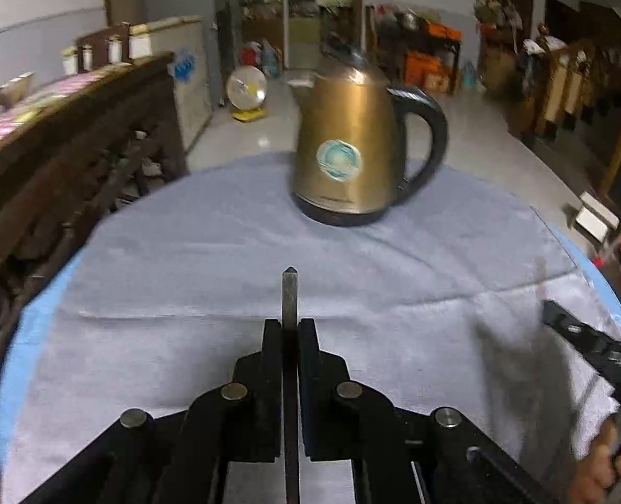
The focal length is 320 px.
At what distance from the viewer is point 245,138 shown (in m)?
2.054

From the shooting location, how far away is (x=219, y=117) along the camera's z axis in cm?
238.9

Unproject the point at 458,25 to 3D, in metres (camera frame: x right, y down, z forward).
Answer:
(2.171, -3.135, 3.329)

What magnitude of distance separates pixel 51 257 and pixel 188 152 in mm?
1731

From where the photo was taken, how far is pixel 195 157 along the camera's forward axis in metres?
1.861

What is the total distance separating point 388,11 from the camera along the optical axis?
3.173 meters

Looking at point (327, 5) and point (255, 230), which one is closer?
point (255, 230)

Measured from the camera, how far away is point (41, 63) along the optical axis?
1.001 meters

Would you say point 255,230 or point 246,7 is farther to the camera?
point 246,7

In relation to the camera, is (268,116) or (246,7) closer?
(268,116)

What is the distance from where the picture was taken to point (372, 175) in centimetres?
39.8

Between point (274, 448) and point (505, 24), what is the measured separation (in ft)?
17.930

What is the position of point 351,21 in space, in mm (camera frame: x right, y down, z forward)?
(650, -3231, 3656)

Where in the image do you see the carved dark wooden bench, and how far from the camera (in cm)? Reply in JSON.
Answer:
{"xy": [22, 221], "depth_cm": 27.7}

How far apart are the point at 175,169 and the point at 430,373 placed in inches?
30.76

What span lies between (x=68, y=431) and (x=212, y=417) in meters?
0.275

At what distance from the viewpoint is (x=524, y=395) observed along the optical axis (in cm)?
25.5

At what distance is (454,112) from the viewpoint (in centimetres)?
279.8
